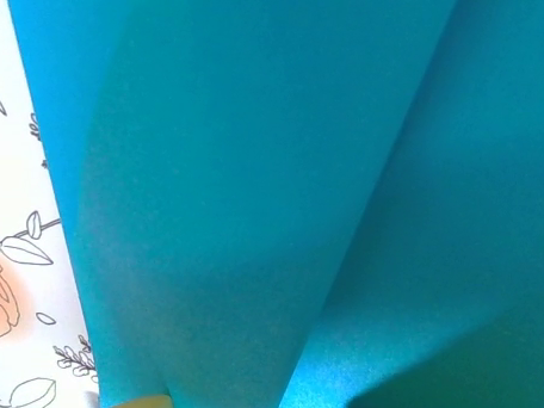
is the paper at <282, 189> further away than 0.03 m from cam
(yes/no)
yes
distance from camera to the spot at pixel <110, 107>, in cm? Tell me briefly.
Along the camera's viewing axis, the spot at pixel <110, 107> is 7.3 cm out.
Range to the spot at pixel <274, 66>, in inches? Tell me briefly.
The distance from the camera to the spot at pixel <274, 66> is 2.5 in.
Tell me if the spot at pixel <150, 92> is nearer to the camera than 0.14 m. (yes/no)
yes
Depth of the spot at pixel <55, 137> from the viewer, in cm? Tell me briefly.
The distance from the camera to the spot at pixel <55, 137> is 7.8 cm.
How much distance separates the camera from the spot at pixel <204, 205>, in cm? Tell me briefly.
Measured from the camera, the spot at pixel <204, 205> is 7.5 cm away.
